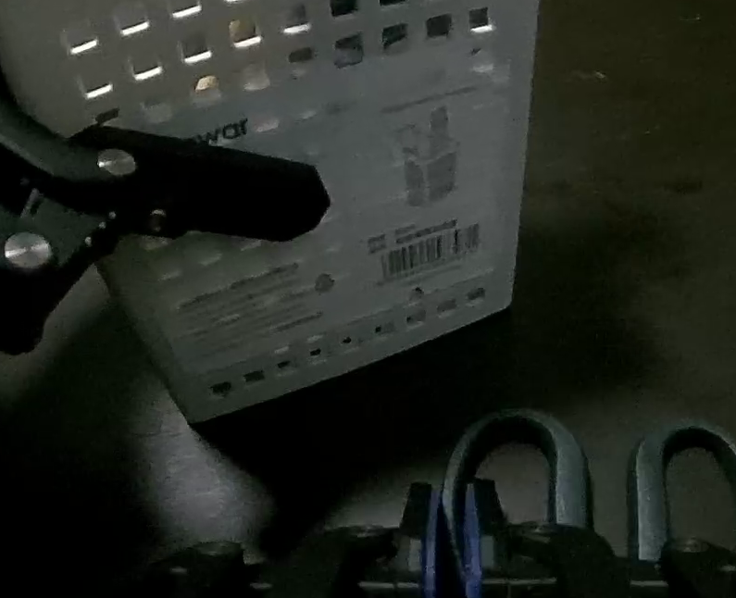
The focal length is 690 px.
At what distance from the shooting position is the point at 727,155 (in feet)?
0.896

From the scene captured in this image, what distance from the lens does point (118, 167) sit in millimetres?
117

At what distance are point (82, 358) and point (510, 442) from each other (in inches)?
5.77

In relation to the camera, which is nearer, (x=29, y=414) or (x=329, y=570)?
(x=329, y=570)

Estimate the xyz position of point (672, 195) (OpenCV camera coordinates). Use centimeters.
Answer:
(12.1, -4.3, 25.7)

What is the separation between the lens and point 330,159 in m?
0.151

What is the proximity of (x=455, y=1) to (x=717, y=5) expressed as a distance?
0.355 m

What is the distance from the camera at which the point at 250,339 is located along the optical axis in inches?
7.14

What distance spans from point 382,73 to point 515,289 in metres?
0.108

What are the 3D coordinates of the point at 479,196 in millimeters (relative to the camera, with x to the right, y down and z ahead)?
(28, -26, 175)

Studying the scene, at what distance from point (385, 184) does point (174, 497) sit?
0.106 m

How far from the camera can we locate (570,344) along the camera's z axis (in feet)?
0.695

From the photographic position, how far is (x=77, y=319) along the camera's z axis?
240 millimetres

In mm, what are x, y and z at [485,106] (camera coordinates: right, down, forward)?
(27, -45, 156)

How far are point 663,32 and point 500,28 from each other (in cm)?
27.6

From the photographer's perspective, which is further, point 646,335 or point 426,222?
point 646,335

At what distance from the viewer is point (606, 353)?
0.685 ft

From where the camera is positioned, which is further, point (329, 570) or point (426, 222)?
point (426, 222)

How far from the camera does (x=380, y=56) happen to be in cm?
13.7

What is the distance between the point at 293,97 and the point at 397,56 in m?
0.023

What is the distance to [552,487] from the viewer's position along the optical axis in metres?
0.173

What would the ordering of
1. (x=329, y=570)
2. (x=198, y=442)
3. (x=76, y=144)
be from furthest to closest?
(x=198, y=442) > (x=76, y=144) > (x=329, y=570)

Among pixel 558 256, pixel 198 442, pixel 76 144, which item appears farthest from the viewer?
pixel 558 256
